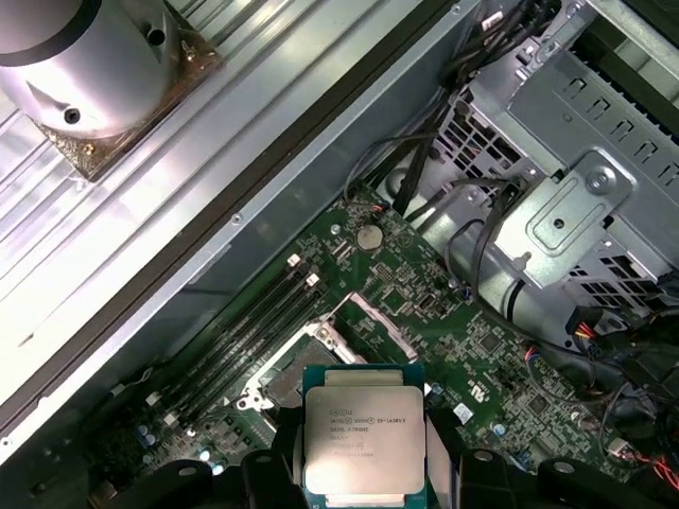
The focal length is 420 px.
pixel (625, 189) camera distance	9.7 inches.
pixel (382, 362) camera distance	12.6 inches.
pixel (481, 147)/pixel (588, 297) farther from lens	Pixel (588, 297).
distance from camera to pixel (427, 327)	12.7 inches.
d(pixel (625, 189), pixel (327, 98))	7.4 inches.
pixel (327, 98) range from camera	7.3 inches.
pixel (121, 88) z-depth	12.6 inches.
